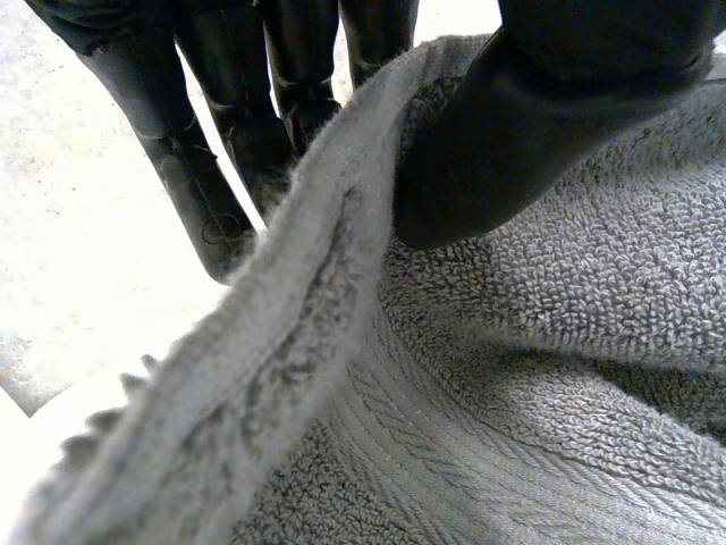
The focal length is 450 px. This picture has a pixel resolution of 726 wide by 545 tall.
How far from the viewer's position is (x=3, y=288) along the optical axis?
53.9cm

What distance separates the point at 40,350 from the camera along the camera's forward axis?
0.567 m

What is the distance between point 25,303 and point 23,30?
12.53 inches

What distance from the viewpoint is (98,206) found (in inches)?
22.05

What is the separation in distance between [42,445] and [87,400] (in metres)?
0.067

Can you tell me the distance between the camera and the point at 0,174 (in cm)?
51.6

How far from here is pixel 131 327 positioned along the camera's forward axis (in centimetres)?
60.4

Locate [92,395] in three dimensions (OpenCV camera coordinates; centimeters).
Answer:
(-33.3, 14.6, 54.1)

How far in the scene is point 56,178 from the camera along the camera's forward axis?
537mm

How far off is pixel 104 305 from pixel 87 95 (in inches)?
10.34

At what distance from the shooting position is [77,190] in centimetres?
54.8

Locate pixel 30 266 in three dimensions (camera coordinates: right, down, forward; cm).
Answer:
(-41.3, -1.2, 54.5)

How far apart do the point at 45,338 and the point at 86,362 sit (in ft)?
0.187

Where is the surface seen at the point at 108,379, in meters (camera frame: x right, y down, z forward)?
(-0.326, 0.132, 0.564)

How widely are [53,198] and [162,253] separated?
0.457ft

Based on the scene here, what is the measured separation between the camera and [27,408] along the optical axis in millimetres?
567

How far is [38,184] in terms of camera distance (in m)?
0.531
